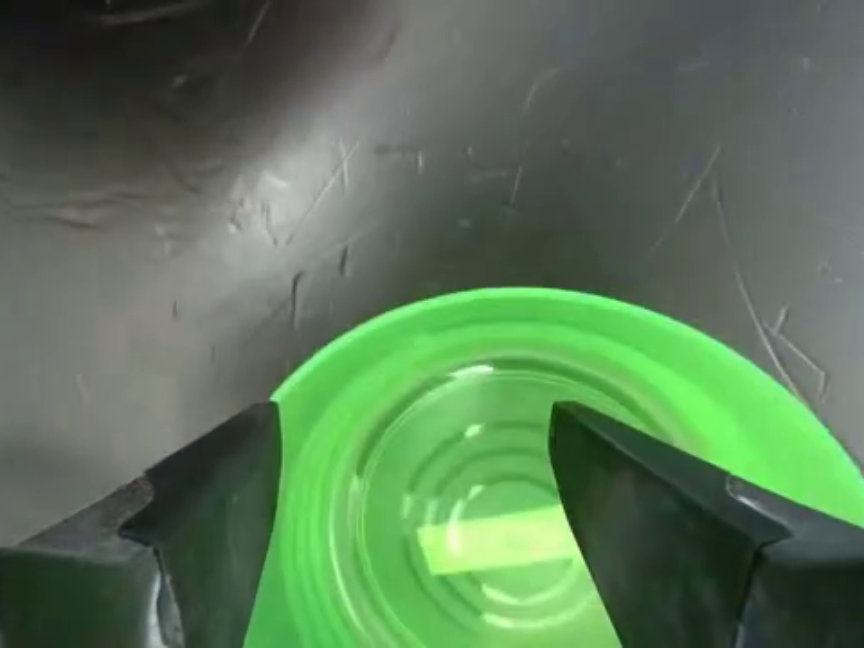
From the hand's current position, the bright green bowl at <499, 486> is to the right.
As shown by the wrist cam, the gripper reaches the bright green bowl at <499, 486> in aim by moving down.
